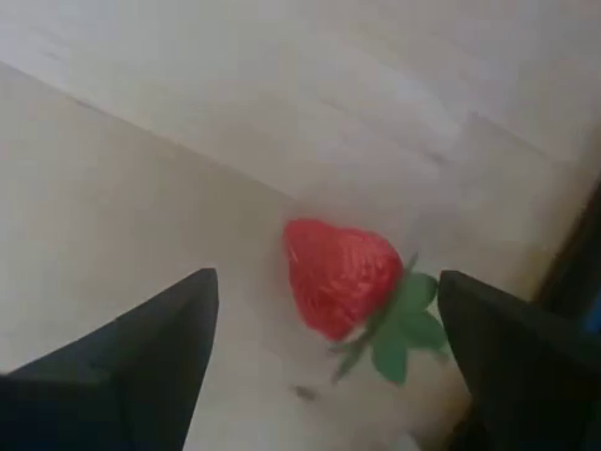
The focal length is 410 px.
In the tool frame, the up-or-down offset from the tool line to the red strawberry at (x=338, y=276) is 1 cm up.
